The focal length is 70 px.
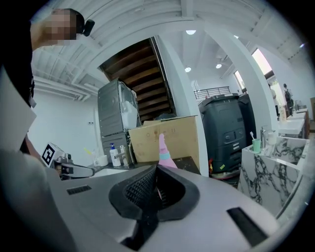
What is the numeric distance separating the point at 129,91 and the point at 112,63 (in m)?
0.93

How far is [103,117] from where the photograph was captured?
978mm

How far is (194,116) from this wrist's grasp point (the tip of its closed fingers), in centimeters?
45.9

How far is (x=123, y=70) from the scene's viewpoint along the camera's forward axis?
138.2 cm

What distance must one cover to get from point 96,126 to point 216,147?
10.466 feet

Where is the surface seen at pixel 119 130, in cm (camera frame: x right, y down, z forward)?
(-49.5, 4.3, 90.9)

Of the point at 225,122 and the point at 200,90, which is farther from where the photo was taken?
the point at 200,90

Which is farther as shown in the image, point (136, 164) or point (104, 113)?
point (104, 113)

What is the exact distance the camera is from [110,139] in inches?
37.35

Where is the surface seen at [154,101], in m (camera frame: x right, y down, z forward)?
(-0.100, -0.755, 2.106)

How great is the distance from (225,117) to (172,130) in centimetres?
70.2

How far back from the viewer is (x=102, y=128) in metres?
0.98

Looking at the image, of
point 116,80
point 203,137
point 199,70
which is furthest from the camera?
point 199,70

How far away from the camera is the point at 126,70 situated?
136.7 cm

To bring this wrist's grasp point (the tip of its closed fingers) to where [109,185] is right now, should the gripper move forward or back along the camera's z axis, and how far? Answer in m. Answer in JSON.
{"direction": "back", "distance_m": 0.059}

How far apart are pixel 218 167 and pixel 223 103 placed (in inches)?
29.57

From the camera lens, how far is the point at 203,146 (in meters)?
0.63

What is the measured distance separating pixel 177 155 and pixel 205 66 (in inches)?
243.03

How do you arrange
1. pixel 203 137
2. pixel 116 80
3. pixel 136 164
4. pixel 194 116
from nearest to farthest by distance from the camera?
1. pixel 194 116
2. pixel 136 164
3. pixel 203 137
4. pixel 116 80

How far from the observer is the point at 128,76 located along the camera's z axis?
5.117 feet

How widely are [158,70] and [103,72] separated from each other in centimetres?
126.2

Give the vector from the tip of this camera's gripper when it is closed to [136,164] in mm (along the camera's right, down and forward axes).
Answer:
(-160, 241, 434)

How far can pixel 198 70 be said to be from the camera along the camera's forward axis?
4062 mm

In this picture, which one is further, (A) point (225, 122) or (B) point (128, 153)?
(A) point (225, 122)

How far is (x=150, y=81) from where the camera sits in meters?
1.69

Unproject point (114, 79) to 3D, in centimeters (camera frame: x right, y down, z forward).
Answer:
(-107.0, -118.6, 147.5)

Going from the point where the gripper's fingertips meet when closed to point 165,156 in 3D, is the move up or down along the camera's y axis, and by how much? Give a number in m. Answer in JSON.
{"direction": "down", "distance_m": 0.028}
